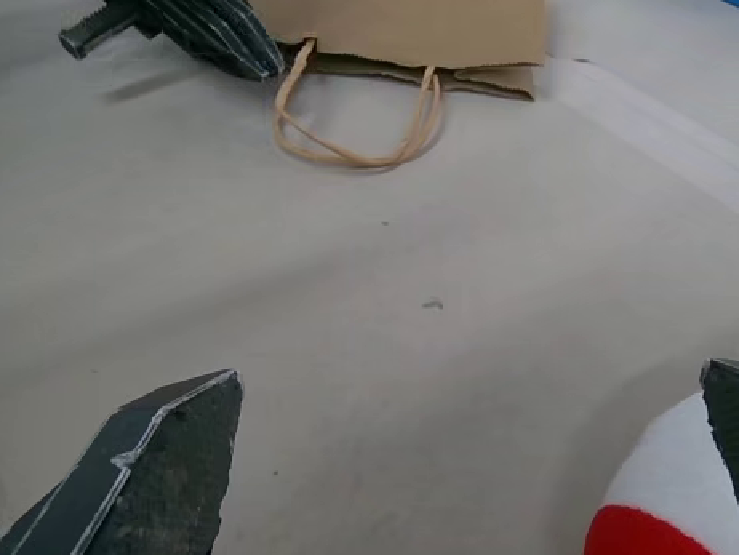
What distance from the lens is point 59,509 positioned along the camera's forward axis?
0.205 ft

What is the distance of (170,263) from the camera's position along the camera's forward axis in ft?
0.821

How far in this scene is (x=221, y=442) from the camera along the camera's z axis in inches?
3.66

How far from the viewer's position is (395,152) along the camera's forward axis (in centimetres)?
30.4

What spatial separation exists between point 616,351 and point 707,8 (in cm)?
38.5

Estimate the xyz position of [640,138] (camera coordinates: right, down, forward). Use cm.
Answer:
(14.9, -7.6, 33.9)

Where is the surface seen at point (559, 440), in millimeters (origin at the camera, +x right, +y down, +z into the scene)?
(63, 54, 201)

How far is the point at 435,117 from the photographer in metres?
0.332

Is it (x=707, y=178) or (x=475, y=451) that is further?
(x=707, y=178)

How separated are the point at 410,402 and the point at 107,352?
10.5 cm

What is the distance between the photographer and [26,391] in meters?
0.207

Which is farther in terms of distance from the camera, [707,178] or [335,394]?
[707,178]

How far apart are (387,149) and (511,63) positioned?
97 mm

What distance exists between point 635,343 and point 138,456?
0.684 feet

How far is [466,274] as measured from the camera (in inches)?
10.03

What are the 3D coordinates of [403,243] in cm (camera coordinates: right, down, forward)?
(1.5, -1.4, 26.5)

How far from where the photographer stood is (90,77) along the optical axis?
35.0 cm

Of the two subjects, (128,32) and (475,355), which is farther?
(128,32)

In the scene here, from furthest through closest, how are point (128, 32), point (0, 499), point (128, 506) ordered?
point (128, 32) → point (0, 499) → point (128, 506)

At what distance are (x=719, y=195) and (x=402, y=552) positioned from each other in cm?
24.7

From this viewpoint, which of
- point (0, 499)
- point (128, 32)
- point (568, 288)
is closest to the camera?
point (0, 499)

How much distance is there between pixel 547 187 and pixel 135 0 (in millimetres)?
221

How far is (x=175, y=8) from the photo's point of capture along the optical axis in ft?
1.040
